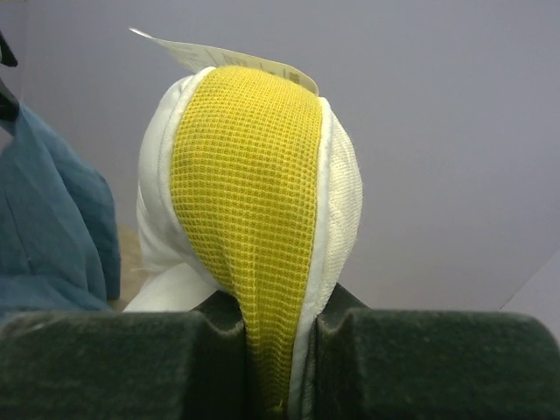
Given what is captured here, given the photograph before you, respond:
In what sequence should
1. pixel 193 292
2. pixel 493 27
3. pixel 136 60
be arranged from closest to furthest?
pixel 193 292
pixel 493 27
pixel 136 60

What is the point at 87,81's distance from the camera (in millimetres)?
767

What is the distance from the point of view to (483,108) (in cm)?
58.8

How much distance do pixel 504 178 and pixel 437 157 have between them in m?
0.124

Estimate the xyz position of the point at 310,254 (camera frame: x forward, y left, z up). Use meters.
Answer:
(0.073, -0.005, -0.008)

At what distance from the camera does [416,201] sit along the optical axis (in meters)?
0.684

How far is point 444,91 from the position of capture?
0.594 metres

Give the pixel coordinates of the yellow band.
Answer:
(245,174)

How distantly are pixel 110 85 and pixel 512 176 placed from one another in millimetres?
844

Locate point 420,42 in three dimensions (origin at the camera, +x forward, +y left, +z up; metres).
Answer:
(0.576, -0.228, 0.292)

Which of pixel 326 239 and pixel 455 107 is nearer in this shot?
pixel 326 239

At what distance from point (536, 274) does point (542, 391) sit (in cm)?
78.6

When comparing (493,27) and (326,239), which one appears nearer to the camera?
(326,239)

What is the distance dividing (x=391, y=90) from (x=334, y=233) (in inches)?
24.14

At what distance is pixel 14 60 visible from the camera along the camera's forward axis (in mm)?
457

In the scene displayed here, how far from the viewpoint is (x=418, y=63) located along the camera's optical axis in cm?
58.9

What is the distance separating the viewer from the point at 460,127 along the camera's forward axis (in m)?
0.609

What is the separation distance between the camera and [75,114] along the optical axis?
809 mm
